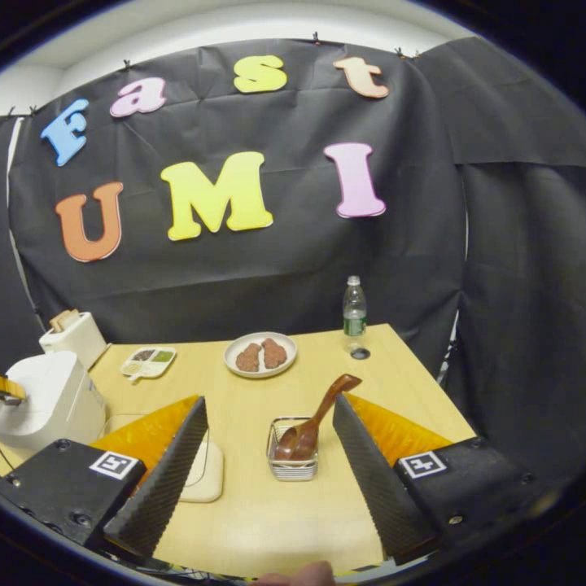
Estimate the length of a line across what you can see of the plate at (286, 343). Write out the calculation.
Actual span: about 20.1 cm
Edge pixels: (223, 355), (295, 355)
Span in the image = 295 - 223 = 72 px
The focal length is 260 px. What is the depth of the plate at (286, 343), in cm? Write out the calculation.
Distance from the camera = focal length * actual span / span in the image = 260 * 20.1 / 72 = 72.6 cm
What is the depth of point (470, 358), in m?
0.796
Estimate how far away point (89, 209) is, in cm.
74.6
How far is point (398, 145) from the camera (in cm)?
73.4
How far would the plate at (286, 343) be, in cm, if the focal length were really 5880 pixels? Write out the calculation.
Distance from the camera = focal length * actual span / span in the image = 5880 * 20.1 / 72 = 1641.5 cm
